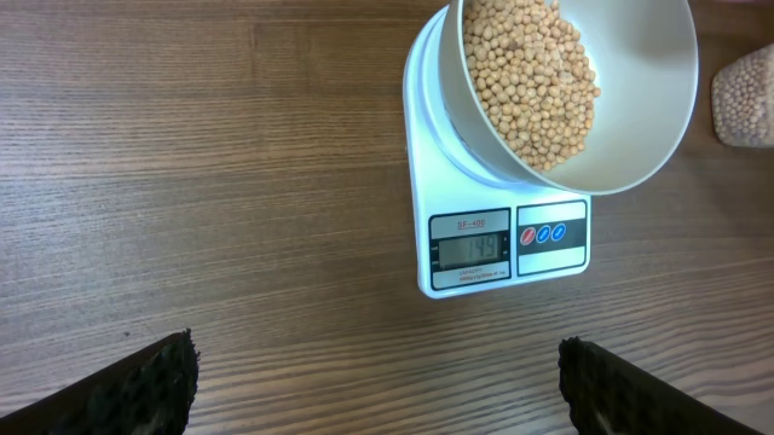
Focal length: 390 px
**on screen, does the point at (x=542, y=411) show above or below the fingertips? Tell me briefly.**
The point at (x=542, y=411) appears below the fingertips in the image.

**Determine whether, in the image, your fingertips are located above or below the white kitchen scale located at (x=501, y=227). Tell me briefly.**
The fingertips appear below the white kitchen scale located at (x=501, y=227) in the image.

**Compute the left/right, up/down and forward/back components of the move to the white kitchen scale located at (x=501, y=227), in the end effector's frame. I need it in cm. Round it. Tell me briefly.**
Move 8 cm right, 6 cm down and 19 cm forward.

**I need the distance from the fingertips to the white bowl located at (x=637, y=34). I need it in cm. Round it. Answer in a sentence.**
The separation between the fingertips and the white bowl measures 29 cm.

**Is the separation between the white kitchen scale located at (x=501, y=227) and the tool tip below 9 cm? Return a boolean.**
false

